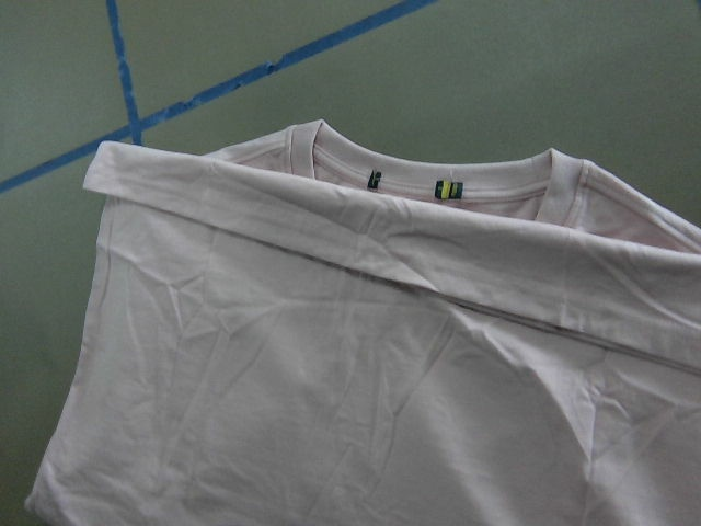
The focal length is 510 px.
Q: how far apart point (550, 389) and point (518, 353)
I need it in inches.
A: 1.1 in
Q: Which would the camera see as farther away: point (340, 180) or point (518, 353)?
A: Point (340, 180)
Q: Depth of point (550, 389) from the viewer, in inches?
A: 11.7 in
Q: Between point (360, 294) and point (36, 239), which is further from where the shot was taken?
A: Point (36, 239)
Q: What's the depth of point (66, 37) in this frame, in inches?
A: 17.4 in
Q: Measure point (36, 239) to point (360, 294), straight line. I need it in inches.
A: 11.6 in
Q: Distance between point (66, 37) and point (89, 349) please
I need it in inches.
A: 10.7 in
